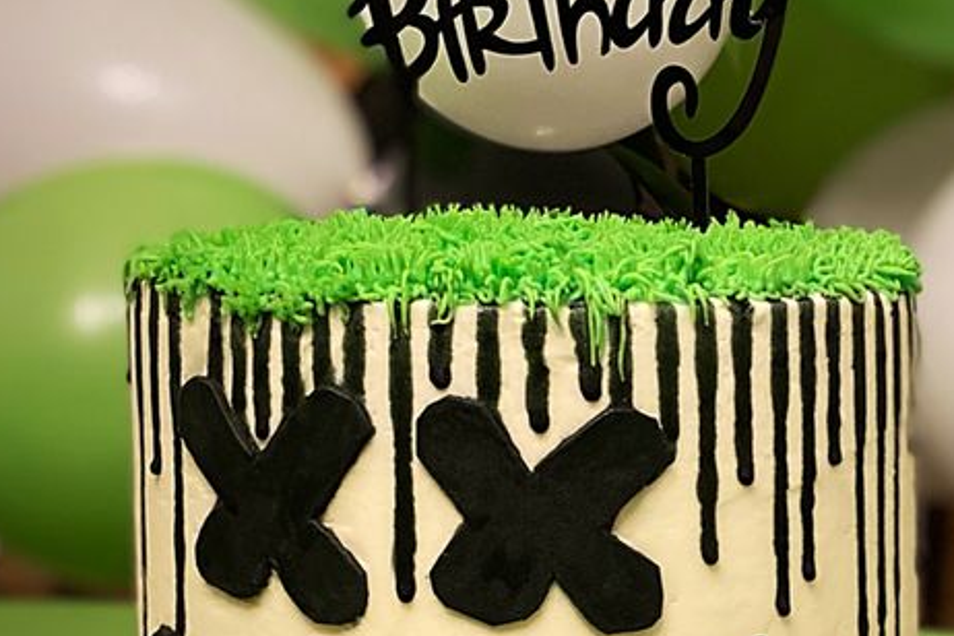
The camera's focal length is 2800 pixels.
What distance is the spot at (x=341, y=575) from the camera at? 75.6 cm.
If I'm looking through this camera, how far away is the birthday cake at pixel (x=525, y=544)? 74.9 cm.
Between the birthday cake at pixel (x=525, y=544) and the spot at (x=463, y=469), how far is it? 2.6 cm.
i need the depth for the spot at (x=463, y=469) 74.9 cm.
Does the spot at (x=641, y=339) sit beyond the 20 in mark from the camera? Yes.
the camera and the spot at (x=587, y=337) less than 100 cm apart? Yes.
